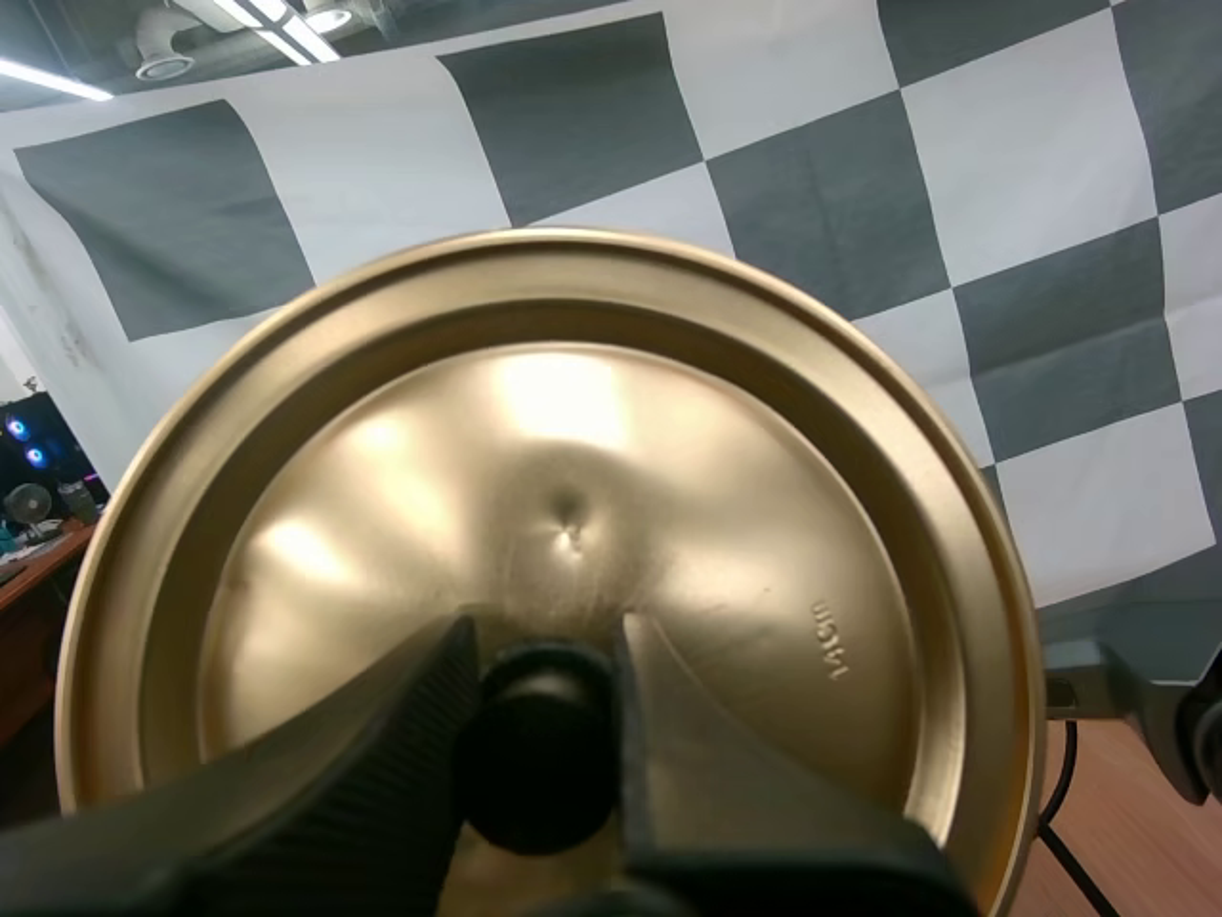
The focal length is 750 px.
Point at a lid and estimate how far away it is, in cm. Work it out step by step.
Position in the image: (541, 430)
Opposite edges: (117, 494), (1028, 598)
Size in pixels = sqrt((1028 - 117)^2 + (598 - 494)^2) = 917 px
Real size ≈ 17.7 cm
Distance = focal length * real size / size in pixels = 750 * 17.7 / 917 = 14.5 cm
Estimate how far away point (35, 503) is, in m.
3.487
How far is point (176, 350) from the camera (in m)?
0.589
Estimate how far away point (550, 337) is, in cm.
15.6
